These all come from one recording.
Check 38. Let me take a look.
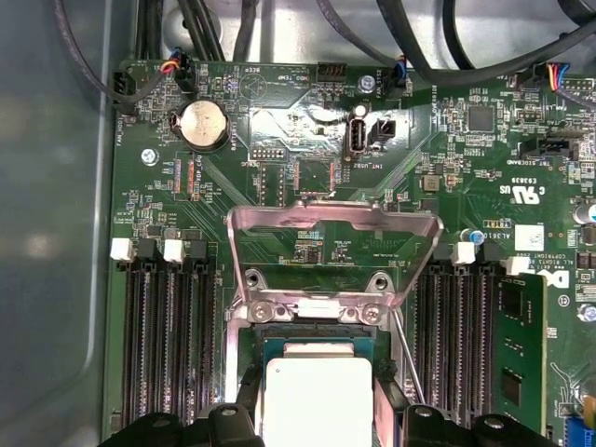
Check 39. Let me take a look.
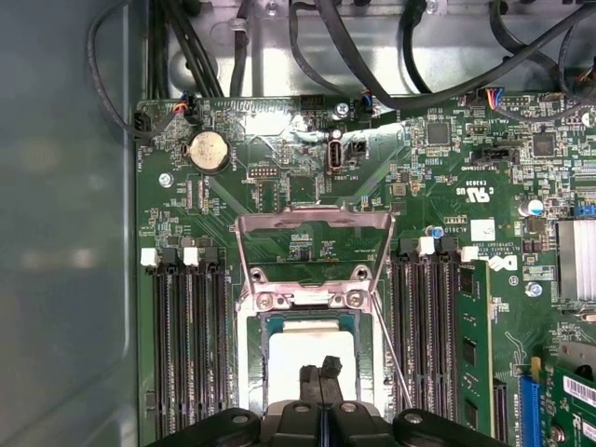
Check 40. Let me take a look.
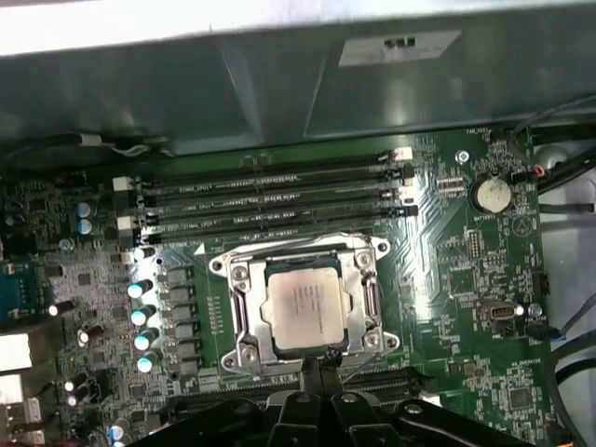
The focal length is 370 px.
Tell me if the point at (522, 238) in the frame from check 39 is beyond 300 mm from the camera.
no
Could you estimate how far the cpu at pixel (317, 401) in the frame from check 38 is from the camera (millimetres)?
146 mm
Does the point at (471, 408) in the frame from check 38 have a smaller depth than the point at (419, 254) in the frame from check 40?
yes
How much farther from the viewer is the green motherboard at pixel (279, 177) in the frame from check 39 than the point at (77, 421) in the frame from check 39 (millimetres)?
55 mm
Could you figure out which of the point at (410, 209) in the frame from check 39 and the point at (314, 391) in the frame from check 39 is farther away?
the point at (410, 209) in the frame from check 39
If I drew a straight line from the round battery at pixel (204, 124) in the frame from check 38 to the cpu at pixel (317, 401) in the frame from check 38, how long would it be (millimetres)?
123 mm
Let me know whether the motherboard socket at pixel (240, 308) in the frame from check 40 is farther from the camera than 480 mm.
no
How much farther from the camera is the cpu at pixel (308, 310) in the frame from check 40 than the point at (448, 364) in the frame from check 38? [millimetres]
47 mm
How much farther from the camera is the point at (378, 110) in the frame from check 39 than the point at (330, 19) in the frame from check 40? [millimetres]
140 mm
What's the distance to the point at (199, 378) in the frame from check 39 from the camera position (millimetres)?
192 mm
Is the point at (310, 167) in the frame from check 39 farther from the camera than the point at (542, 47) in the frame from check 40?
yes
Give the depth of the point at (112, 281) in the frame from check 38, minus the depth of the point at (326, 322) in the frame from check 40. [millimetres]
-49 mm
